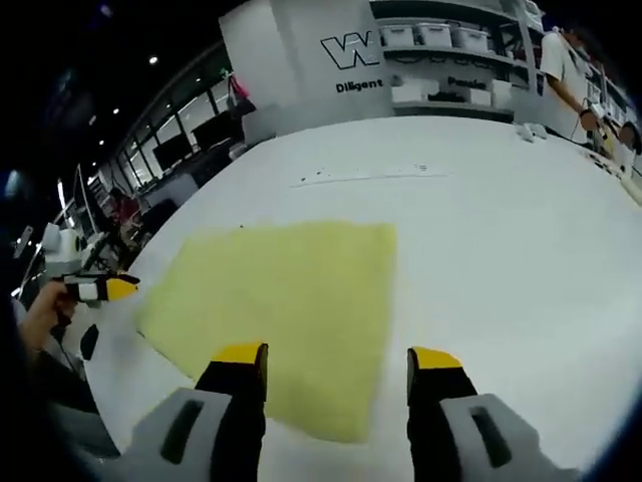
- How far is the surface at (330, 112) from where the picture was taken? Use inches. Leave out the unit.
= 82.4
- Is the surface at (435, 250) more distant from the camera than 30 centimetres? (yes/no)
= No.
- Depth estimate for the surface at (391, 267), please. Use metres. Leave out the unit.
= 0.194
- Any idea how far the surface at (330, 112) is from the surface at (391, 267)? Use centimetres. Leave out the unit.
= 250.8
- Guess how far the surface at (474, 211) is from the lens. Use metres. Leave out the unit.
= 0.222
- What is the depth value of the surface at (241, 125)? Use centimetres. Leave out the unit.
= 200.5
